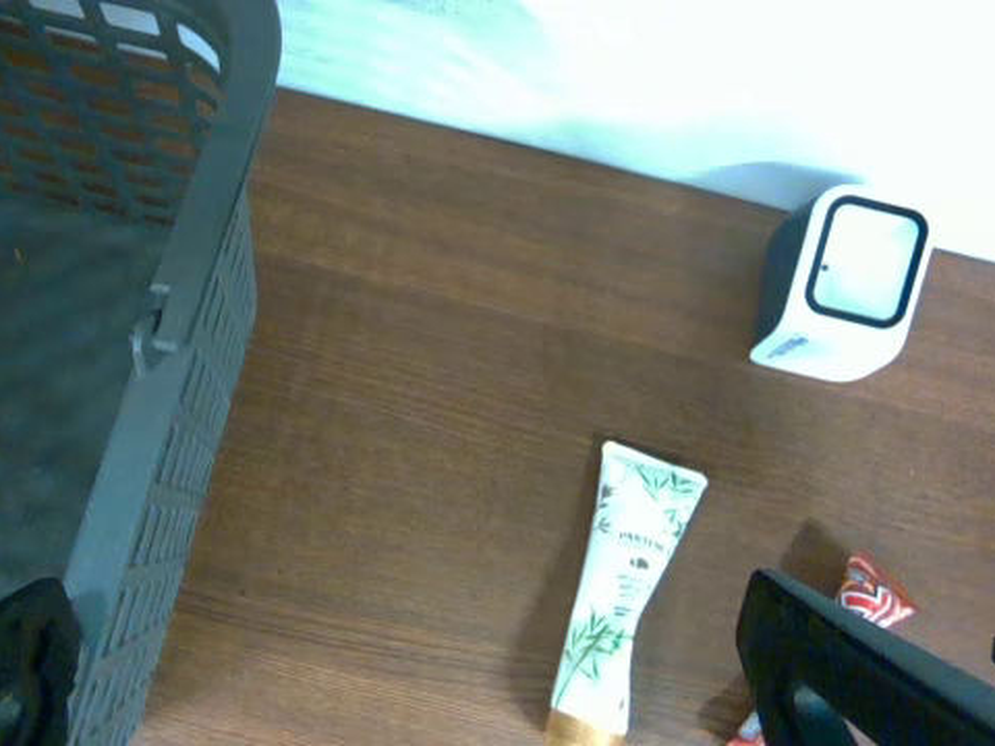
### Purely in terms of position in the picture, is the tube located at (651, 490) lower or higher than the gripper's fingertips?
In the picture, the tube located at (651, 490) appears higher than the gripper's fingertips.

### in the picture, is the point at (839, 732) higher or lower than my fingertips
In the picture, the point at (839, 732) appears lower than the fingertips.

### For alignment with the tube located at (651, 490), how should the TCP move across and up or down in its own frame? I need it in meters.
It's 0.171 m to the right and 0.215 m down in the gripper's frame.

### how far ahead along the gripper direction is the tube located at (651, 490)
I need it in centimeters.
32.9 cm forward.

